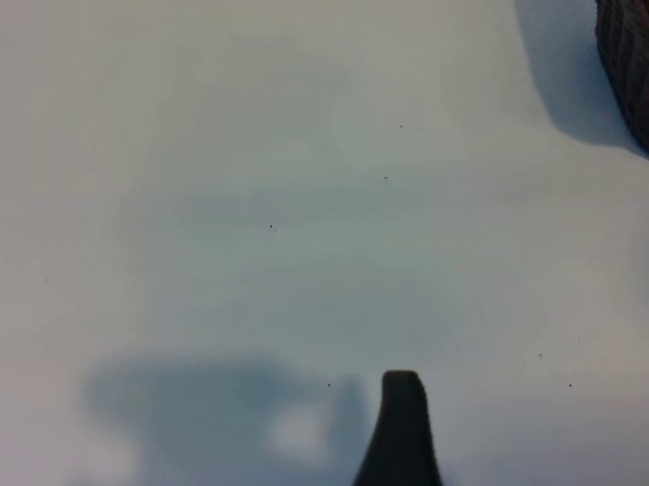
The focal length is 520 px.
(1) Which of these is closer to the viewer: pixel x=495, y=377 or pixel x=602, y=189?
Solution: pixel x=495, y=377
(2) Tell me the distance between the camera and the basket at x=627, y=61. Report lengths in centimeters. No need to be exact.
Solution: 36
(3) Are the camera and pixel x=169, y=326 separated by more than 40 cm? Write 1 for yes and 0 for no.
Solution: 0
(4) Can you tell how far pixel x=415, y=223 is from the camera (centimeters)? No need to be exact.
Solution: 33
